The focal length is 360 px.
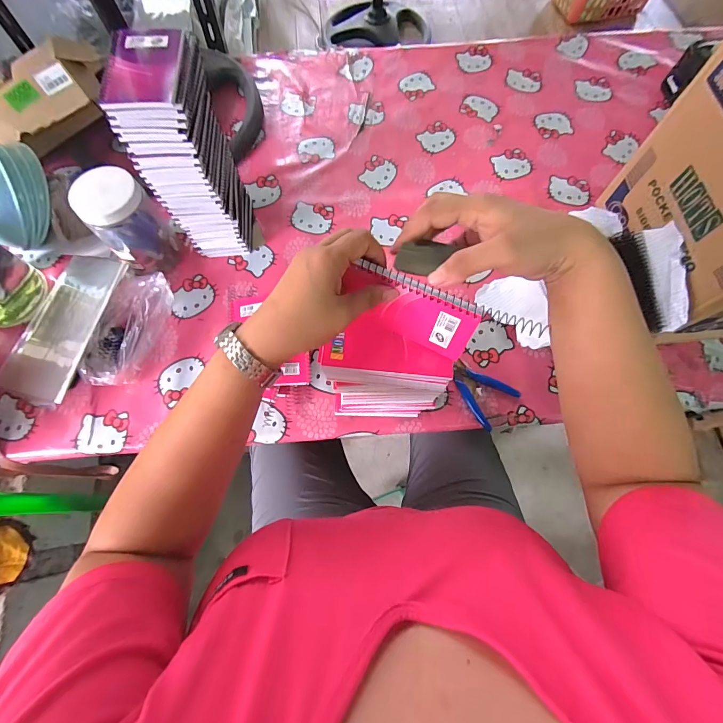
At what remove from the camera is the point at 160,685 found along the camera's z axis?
0.607 feet

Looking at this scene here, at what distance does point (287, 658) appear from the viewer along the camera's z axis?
7.84 inches

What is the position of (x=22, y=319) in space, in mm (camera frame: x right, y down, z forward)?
(-605, -75, 647)

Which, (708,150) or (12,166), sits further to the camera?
(12,166)

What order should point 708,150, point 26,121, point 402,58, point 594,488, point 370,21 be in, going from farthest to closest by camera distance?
point 370,21 → point 402,58 → point 26,121 → point 708,150 → point 594,488

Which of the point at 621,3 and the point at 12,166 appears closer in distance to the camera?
the point at 12,166

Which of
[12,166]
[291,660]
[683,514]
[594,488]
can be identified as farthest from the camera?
[12,166]

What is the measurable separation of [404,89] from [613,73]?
18.31 inches

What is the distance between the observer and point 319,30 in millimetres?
1338

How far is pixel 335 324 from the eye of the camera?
28.4 cm

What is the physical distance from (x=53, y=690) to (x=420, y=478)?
496mm

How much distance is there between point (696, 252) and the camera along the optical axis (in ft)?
1.650

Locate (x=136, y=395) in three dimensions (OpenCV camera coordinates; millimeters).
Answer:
(-369, 56, 594)

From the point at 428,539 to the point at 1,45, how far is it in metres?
1.315

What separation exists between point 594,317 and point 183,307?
2.009 ft

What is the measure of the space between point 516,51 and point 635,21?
3.564 ft

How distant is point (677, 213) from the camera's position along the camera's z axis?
526 millimetres

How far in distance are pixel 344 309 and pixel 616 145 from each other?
822mm

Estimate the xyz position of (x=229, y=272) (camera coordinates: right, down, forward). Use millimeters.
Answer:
(-243, -163, 666)

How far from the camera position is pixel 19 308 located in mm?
655

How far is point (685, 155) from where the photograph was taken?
50.8 centimetres

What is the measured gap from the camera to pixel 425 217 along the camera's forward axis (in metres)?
0.299

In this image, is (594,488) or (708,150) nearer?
(594,488)
